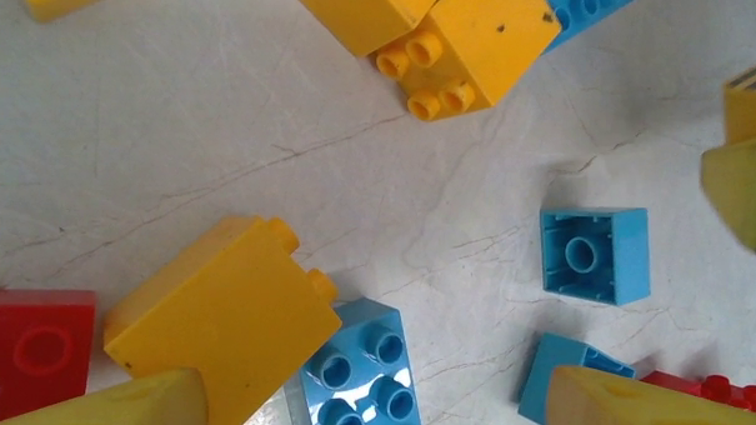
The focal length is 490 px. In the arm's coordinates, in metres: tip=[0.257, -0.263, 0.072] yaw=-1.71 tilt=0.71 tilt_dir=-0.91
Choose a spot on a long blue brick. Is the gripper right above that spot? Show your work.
Long blue brick: pixel (366, 406)
Spot straight below the gripper: (310, 358)
Gap right in the image ≈ 0.018 m
Gap up in the image ≈ -0.016 m
Image right, in the arm's axes = (cos(yaw), sin(yaw)) = (cos(-1.71), sin(-1.71)) = (-0.139, -0.990)
Image up, in the arm's axes = (-sin(yaw), cos(yaw)) = (0.990, -0.139)
Move = gap right × image right + gap up × image up = 0.018 × (-0.139, -0.990) + (-0.016) × (0.990, -0.139) = (-0.018, -0.016) m
New position = tip + move = (0.257, -0.263) + (-0.018, -0.016) = (0.239, -0.279) m
Length of the move = √((-0.018)² + (-0.016)²) = 0.024 m
Lined up (within 0.02 m)? 0.024 ≥ 0.02, so no
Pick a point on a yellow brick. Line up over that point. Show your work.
Yellow brick: pixel (223, 320)
Spot straight below the gripper: (310, 358)
Gap right in the image ≈ -0.023 m
Gap up in the image ≈ 0.013 m
Image right, in the arm's axes = (cos(yaw), sin(yaw)) = (cos(-1.71), sin(-1.71)) = (-0.139, -0.990)
Image up, in the arm's axes = (-sin(yaw), cos(yaw)) = (0.990, -0.139)
Move = gap right × image right + gap up × image up = -0.023 × (-0.139, -0.990) + 0.013 × (0.990, -0.139) = (0.016, 0.021) m
New position = tip + move = (0.257, -0.263) + (0.016, 0.021) = (0.273, -0.242) m
Length of the move = √(0.016² + 0.021²) = 0.026 m
Lined up before the move (within 0.02 m)? 0.026 ≥ 0.02, so no
